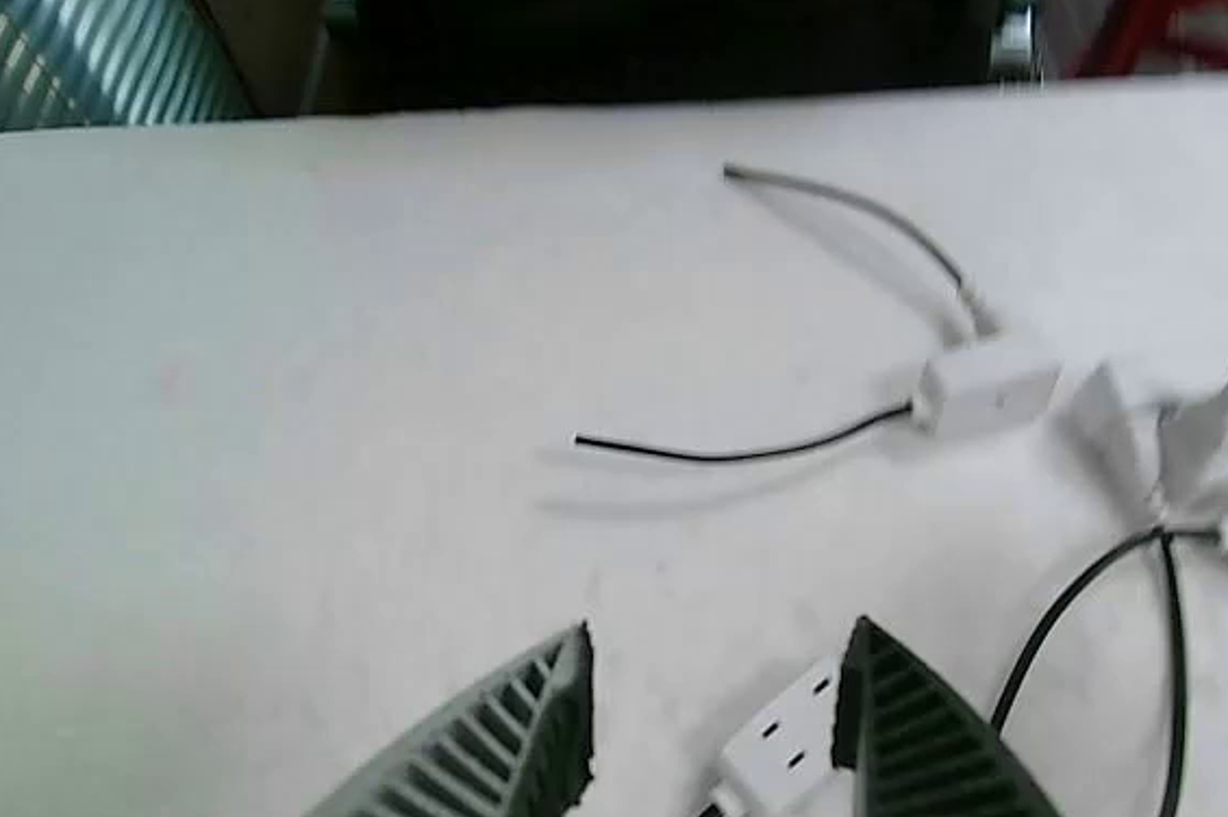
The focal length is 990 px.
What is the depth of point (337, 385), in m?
0.348
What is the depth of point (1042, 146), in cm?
38.7
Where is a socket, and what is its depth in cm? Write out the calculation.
Pixel: (790, 742)
Endpoints: (758, 710), (824, 776)
Span in pixels = sqrt((824 - 758)^2 + (776 - 710)^2) = 93 px
Real span: about 2.6 cm
Depth = focal length * real span / span in pixels = 990 * 2.6 / 93 = 27.7 cm
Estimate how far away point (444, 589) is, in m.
0.317
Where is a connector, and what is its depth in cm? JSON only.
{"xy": [985, 383], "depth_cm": 32.5}
